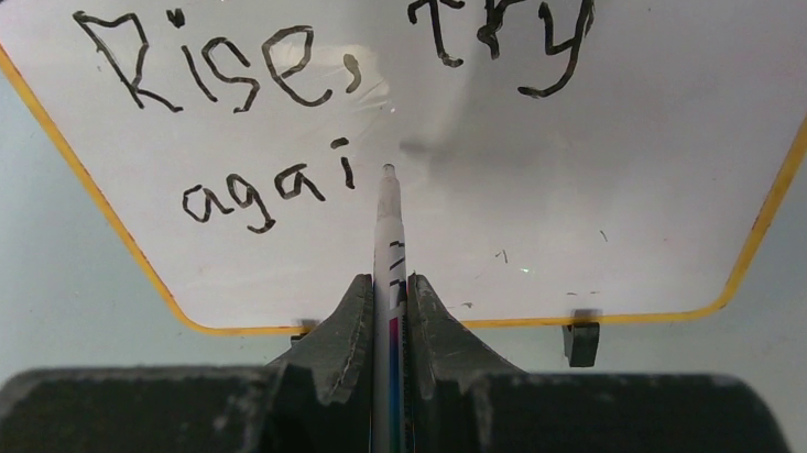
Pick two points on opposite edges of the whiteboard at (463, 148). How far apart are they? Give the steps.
Physical size ~ 29.8 cm
Endpoints: (61, 148), (805, 148)
Apparent size = 805 - 61 = 744 px
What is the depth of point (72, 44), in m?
0.17
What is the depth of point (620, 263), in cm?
22.2
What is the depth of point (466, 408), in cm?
4.1
